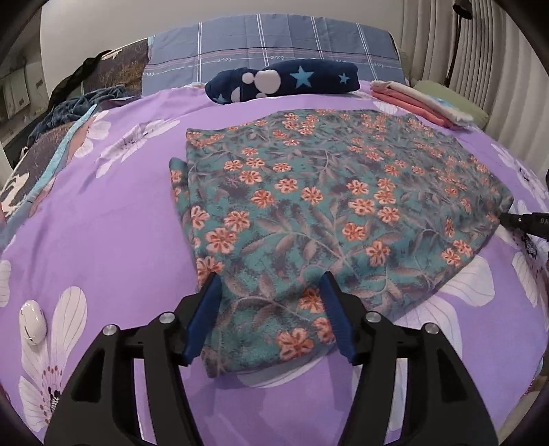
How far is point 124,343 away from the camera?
5.7cm

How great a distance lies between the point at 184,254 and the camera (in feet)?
0.466

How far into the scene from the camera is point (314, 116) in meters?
0.285

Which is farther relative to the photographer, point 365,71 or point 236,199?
point 365,71

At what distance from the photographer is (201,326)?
0.258 feet

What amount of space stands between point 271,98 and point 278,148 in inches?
9.71

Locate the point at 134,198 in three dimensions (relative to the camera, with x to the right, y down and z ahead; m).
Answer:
(-0.148, -0.027, 0.191)

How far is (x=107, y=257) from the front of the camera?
0.141 metres

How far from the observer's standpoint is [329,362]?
9.3 centimetres

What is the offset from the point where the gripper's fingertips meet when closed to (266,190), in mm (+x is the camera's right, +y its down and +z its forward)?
(-4, -61, 37)

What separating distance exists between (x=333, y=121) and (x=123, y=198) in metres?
0.304

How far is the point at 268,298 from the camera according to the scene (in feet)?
0.348

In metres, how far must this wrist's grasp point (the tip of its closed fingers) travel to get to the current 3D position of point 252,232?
0.032

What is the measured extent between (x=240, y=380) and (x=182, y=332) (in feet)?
0.161

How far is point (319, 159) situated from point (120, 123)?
593 mm

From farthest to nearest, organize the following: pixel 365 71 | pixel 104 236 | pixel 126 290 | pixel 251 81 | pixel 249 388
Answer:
pixel 365 71
pixel 251 81
pixel 104 236
pixel 126 290
pixel 249 388

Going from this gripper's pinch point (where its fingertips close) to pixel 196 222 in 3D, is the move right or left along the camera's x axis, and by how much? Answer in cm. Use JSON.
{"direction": "left", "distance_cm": 5.1}

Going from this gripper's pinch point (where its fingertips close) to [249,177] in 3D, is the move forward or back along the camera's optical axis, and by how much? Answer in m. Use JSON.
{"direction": "forward", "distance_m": 0.048}

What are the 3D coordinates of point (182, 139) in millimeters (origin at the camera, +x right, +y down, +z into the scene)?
(-133, -124, 278)

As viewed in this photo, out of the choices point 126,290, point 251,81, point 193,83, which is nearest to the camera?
point 126,290

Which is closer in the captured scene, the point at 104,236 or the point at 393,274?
the point at 393,274

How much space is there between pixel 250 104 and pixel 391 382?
1.414ft

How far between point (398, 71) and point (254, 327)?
1.466 m

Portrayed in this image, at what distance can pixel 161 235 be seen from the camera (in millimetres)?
154

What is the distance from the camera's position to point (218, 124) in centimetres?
30.2

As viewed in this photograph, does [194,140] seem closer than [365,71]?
Yes

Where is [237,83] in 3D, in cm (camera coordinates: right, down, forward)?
(-8.0, -32.6, 41.0)
